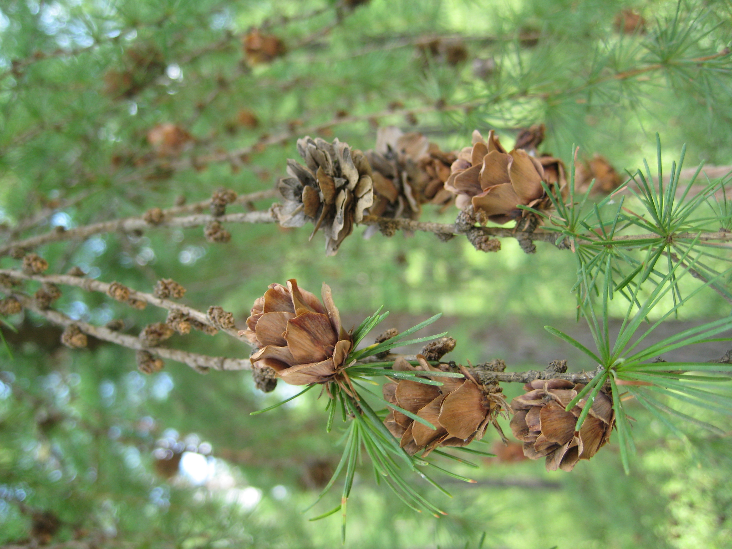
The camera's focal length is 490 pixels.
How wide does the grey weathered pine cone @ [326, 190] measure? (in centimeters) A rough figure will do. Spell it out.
Two centimetres.
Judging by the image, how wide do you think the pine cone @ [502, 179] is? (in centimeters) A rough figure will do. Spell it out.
Two centimetres.
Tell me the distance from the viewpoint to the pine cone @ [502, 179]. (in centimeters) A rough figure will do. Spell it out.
Eleven centimetres.
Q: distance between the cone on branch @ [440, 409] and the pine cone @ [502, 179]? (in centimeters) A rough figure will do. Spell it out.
Five centimetres.
